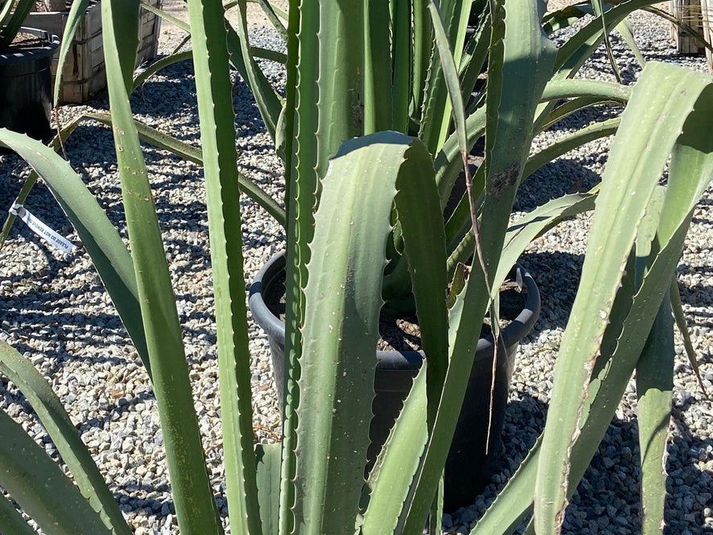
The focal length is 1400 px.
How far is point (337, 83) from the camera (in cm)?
143.2
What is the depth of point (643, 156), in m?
1.153
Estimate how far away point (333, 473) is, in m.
1.312
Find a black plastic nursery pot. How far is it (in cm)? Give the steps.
Location: (408, 368)
Endpoints: (249, 302), (501, 418)
Apparent size = sqrt((501 - 249)**2 + (418 - 302)**2) = 277 px
Real size ~ 49.8 cm
Distance from the camera = focal length * real size / apparent size = 1400 * 49.8 / 277 = 251.7 cm
